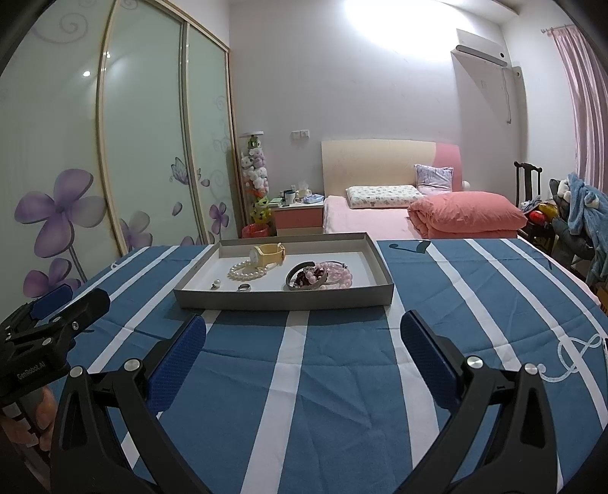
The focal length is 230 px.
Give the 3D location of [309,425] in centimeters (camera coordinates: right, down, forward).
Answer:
(0.5, 15.3, 15.9)

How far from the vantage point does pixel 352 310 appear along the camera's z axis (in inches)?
11.95

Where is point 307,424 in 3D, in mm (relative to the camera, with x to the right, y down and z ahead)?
(4, 153, 160)

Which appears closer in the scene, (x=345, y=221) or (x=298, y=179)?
(x=345, y=221)

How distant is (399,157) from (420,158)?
0.232 m

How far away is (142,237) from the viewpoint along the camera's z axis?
41.54 inches

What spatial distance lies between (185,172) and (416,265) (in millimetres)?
1588

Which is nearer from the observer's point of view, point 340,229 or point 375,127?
point 340,229

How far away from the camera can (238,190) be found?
7.698 ft

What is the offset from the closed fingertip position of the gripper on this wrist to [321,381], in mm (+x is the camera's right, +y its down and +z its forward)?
(17, 96, 75)

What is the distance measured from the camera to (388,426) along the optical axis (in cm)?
14.7

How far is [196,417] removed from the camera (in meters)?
0.162

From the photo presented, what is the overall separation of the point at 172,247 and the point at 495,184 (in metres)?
3.068

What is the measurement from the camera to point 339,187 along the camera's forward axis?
2.210 m

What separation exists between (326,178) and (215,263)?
74.90 inches

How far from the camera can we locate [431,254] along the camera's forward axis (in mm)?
430

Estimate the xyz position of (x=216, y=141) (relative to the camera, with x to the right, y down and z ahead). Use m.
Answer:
(-0.771, -0.932, 1.830)

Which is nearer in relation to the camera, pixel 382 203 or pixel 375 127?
pixel 382 203

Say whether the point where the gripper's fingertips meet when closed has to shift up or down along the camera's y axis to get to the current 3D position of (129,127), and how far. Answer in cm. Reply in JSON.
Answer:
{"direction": "up", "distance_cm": 66.3}

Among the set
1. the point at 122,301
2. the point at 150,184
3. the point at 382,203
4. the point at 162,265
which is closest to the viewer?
the point at 122,301

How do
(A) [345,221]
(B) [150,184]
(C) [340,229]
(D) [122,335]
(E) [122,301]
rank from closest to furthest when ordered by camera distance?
1. (D) [122,335]
2. (E) [122,301]
3. (B) [150,184]
4. (C) [340,229]
5. (A) [345,221]

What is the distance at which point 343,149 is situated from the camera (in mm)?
2086

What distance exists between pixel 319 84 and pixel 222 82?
0.965 m

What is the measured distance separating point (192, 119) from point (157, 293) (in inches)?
62.33

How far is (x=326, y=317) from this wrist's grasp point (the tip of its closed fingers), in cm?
17.8

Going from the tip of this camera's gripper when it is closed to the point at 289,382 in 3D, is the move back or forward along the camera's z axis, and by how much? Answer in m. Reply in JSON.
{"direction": "forward", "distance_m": 0.077}

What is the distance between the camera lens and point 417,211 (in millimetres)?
1427
